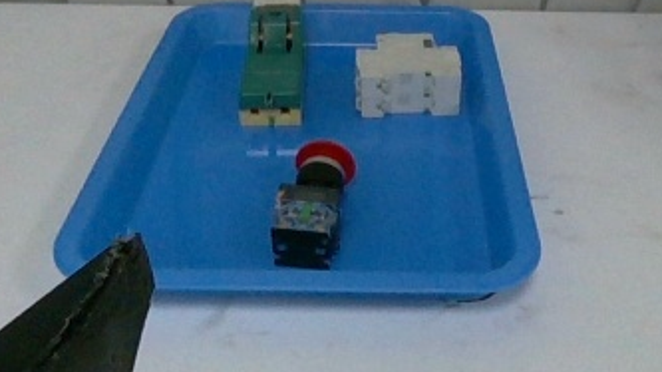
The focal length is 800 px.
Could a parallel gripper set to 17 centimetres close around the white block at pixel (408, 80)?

Yep

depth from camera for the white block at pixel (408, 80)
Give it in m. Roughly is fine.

The estimated depth of the white block at pixel (408, 80) from the camera is 0.59 metres.

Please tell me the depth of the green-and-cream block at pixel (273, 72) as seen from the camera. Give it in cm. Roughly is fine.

The estimated depth of the green-and-cream block at pixel (273, 72) from the camera is 60 centimetres.

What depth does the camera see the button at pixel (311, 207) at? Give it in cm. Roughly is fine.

The button at pixel (311, 207) sits 46 centimetres from the camera.

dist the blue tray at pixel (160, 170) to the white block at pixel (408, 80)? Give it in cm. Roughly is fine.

Measured point to point, the blue tray at pixel (160, 170) and the white block at pixel (408, 80) are 19 centimetres apart.

